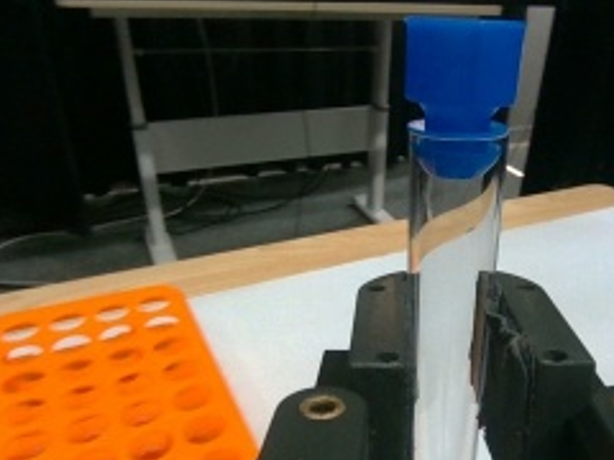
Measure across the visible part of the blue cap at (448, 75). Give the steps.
Real size ≈ 1.3 cm
Endpoints: (406, 74), (518, 78)
Apparent size = sqrt((518 - 406)^2 + (78 - 74)^2) = 112 px
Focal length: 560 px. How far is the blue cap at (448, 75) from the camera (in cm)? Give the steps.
Depth = focal length * real size / apparent size = 560 * 1.3 / 112 = 6.5 cm
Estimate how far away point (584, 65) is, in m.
1.401
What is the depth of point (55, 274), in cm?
158.0
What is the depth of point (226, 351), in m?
0.363
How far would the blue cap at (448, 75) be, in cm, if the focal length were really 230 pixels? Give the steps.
Depth = focal length * real size / apparent size = 230 * 1.3 / 112 = 2.7 cm
